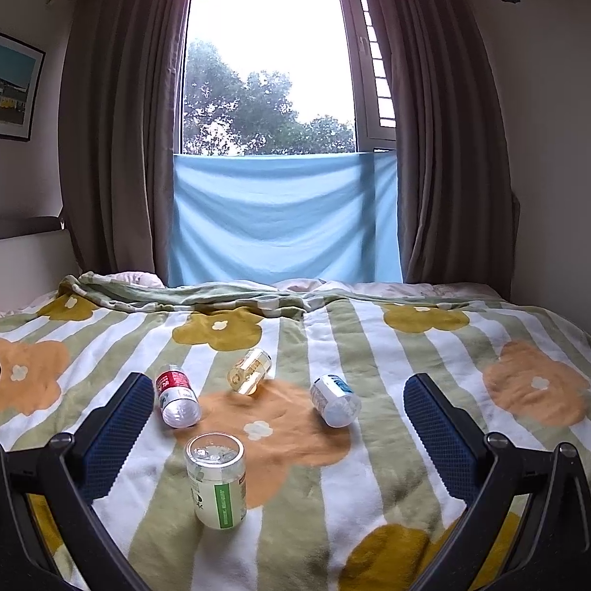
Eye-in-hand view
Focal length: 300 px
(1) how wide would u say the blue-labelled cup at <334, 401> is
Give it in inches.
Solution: about 2.4 inches
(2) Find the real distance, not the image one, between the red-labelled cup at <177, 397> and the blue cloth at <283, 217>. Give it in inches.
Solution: about 40.0 inches
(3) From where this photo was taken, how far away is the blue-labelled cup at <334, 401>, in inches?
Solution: about 15.9 inches
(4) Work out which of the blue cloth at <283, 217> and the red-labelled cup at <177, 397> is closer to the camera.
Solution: the red-labelled cup
